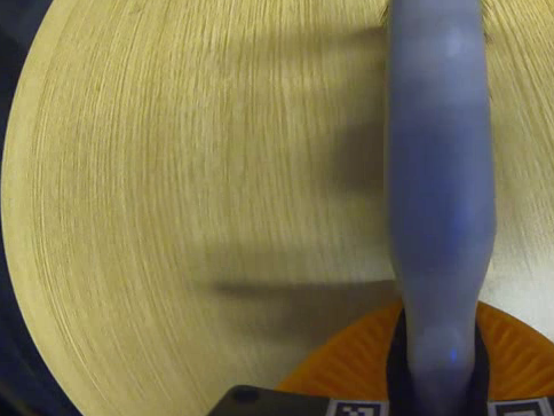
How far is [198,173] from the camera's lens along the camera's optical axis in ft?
0.561

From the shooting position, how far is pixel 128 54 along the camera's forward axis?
7.79 inches

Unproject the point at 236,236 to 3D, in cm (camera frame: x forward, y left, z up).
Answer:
(16.3, 1.9, -1.4)

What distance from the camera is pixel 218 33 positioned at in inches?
6.92

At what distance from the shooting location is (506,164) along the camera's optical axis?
5.02 inches

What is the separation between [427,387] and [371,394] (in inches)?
0.67

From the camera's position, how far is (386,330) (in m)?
0.107

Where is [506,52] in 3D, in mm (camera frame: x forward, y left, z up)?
(128, -101, 81)

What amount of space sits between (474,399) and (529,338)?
3.0cm

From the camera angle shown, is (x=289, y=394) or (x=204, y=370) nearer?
(x=289, y=394)

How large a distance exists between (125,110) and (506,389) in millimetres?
217

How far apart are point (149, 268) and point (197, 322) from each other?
0.037 metres

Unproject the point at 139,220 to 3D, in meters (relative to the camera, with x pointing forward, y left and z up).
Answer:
(0.183, 0.074, -0.010)

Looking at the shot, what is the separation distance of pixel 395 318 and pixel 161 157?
0.134 metres

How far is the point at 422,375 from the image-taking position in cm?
8.7

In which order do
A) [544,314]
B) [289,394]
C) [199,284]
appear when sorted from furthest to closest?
[199,284] → [544,314] → [289,394]

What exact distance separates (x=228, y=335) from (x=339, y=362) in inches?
3.21

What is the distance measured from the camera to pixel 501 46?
129 mm

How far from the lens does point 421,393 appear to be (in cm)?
8.6

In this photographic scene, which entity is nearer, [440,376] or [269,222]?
[440,376]

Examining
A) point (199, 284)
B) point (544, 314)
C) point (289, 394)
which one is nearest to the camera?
point (289, 394)

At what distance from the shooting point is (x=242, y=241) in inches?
6.39
